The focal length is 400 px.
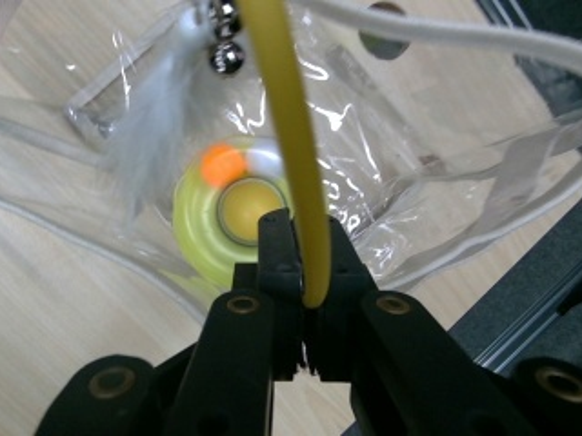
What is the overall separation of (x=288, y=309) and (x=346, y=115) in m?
0.29

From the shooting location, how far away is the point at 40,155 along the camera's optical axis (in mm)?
293

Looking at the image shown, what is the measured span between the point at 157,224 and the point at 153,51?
0.14m

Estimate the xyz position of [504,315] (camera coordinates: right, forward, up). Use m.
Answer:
(0.611, 1.180, -0.280)

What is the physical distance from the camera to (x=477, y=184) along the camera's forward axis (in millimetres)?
386

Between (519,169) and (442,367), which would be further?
(519,169)

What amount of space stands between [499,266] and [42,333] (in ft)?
1.36

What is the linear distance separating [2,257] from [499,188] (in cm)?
34.4

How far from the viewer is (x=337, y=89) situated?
1.135 feet

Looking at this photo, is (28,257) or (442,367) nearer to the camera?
(442,367)

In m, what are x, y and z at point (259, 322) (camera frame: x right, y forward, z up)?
(-0.006, 0.068, -0.018)

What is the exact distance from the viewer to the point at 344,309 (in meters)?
0.08

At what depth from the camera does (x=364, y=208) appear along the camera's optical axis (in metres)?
0.35

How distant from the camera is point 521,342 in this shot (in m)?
1.20

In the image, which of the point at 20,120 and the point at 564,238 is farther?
the point at 564,238

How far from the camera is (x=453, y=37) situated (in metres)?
0.15

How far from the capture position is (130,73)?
30.4 cm

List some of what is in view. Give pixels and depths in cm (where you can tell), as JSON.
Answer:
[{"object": "yellow ring toy", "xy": [195, 226]}, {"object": "white feather", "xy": [153, 137], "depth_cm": 31.0}, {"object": "orange ball", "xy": [222, 164]}, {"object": "thin yellow wand", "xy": [290, 109]}]
